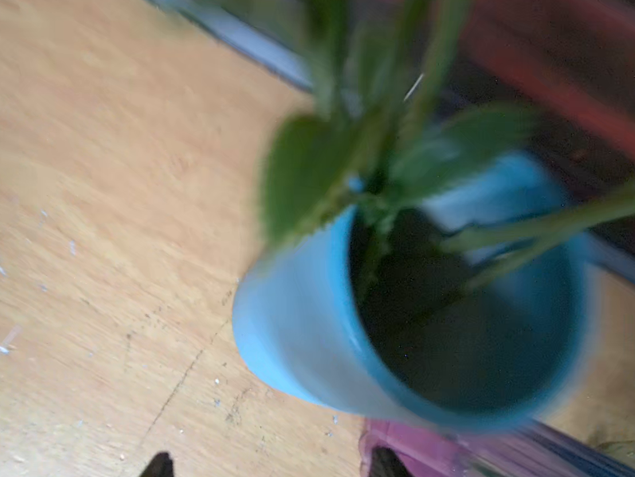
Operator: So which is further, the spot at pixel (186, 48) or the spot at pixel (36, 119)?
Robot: Looks like the spot at pixel (186, 48).
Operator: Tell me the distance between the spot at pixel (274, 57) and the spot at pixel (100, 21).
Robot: Roughly 15.0 cm.
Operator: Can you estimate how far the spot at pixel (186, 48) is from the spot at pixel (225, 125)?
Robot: Just about 7.4 cm.
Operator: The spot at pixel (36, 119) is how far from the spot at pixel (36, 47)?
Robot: roughly 5.9 cm
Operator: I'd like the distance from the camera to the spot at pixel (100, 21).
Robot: Its depth is about 30.6 cm.
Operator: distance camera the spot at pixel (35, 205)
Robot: The camera is 26.2 cm from the spot at pixel (35, 205).
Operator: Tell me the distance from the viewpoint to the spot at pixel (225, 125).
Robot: Depth: 31.7 cm.
